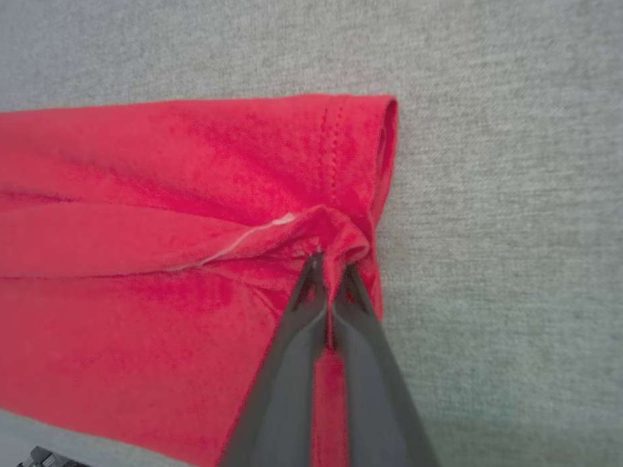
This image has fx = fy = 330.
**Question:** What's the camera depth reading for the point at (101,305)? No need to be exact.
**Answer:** About 13 centimetres

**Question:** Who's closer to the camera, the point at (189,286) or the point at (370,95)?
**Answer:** The point at (370,95)

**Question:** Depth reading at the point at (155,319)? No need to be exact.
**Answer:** About 13 centimetres

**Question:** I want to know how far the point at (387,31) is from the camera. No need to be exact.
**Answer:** About 10 centimetres

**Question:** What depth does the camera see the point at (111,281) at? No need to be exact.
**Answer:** About 13 centimetres

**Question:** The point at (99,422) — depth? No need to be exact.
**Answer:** About 13 centimetres

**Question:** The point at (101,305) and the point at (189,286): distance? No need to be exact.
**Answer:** About 4 centimetres

